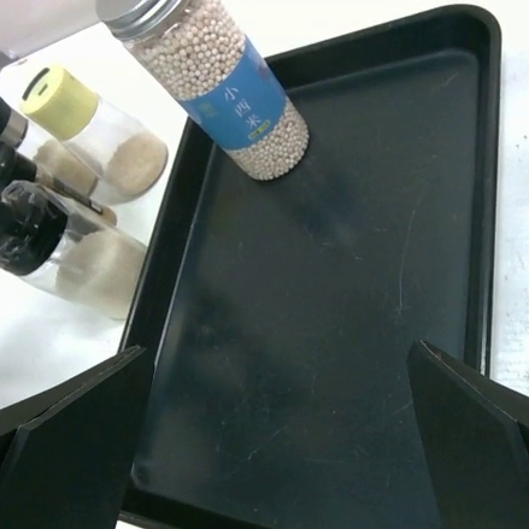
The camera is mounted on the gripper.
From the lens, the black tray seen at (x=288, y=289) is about 310 millimetres away.
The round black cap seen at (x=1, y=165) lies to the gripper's left.
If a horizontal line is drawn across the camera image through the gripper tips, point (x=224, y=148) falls above it.
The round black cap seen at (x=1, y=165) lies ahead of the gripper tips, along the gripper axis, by 210 millimetres.
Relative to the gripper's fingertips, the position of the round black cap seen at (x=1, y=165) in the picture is higher.
